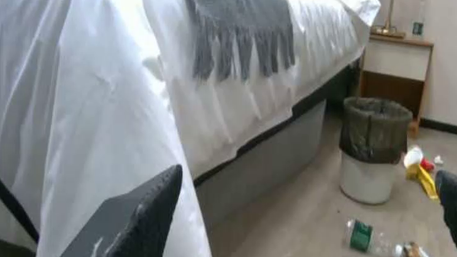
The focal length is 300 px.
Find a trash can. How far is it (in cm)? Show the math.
Pixel: (373, 141)
Edges: (340, 147), (401, 154)
Size in pixels = √((401 - 340)² + (154 - 147)²) = 61 px
True size ≈ 21.1 cm
Depth = focal length · true size / size in pixels = 300 · 21.1 / 61 = 103.8 cm
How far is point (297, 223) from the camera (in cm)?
95.8
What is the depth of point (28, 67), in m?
0.440
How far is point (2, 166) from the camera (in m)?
0.491
